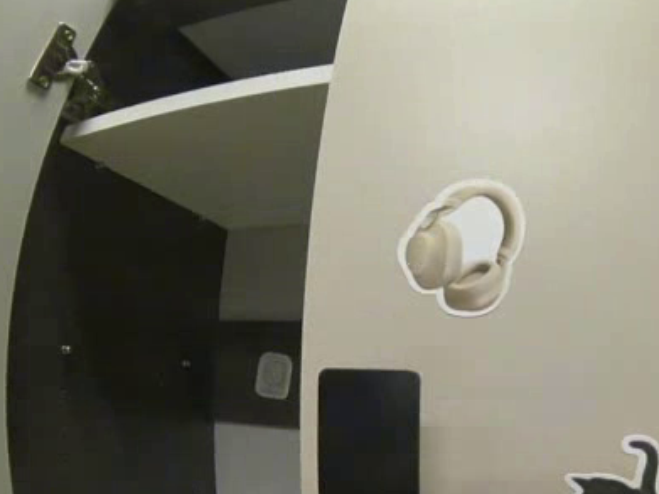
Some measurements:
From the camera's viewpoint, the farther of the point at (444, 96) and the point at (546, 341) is the point at (444, 96).
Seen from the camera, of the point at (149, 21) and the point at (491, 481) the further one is the point at (149, 21).
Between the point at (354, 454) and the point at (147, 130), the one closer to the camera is the point at (354, 454).
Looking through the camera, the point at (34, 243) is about three hundred sixty millimetres away.
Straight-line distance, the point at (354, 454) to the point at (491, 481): forty-six millimetres.
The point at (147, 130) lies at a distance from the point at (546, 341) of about three hundred forty-one millimetres.
